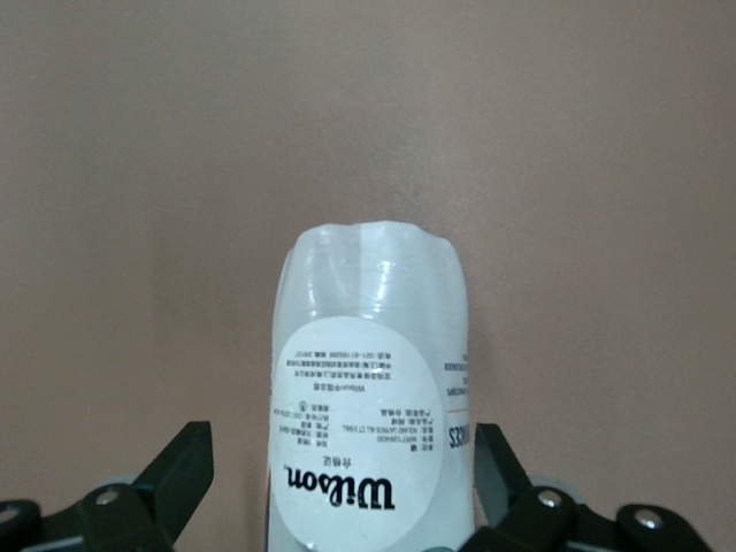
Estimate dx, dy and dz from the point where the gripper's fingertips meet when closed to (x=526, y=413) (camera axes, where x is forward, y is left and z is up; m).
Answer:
(0.033, -0.079, 0.003)

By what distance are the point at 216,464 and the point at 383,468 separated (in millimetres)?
116

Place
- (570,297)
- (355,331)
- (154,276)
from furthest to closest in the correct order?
(154,276) > (570,297) > (355,331)

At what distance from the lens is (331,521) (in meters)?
0.121

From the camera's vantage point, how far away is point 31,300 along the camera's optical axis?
0.756 ft

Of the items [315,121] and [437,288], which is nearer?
[437,288]

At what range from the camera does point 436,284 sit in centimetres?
14.6

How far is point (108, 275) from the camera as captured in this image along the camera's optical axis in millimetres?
229

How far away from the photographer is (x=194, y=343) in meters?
0.218

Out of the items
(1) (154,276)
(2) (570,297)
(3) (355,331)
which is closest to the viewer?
(3) (355,331)

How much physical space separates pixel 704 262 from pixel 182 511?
235mm

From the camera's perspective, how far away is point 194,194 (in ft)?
0.770

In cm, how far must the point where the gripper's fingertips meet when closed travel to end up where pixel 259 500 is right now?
6.5

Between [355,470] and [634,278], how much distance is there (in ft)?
0.526

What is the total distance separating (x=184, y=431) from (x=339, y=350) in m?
0.057

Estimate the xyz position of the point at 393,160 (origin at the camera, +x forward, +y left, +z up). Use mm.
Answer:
(229, -11, 62)

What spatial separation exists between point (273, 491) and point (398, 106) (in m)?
0.191

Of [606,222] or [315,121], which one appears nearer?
[606,222]

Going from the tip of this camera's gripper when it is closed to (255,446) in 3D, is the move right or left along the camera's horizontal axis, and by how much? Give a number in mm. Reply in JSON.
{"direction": "left", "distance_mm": 43}

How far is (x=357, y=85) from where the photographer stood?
24.0 cm

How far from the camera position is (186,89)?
0.249m

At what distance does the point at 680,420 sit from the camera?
19.1 cm

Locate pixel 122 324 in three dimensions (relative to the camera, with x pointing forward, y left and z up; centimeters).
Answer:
(22.3, 12.5, -2.2)

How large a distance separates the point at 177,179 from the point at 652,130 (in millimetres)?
245

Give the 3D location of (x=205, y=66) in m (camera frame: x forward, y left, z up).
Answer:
(0.251, 0.094, 0.122)

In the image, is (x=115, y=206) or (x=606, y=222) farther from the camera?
(x=115, y=206)

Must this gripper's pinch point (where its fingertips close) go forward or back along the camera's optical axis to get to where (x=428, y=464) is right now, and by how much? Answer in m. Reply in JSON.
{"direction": "back", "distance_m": 0.038}
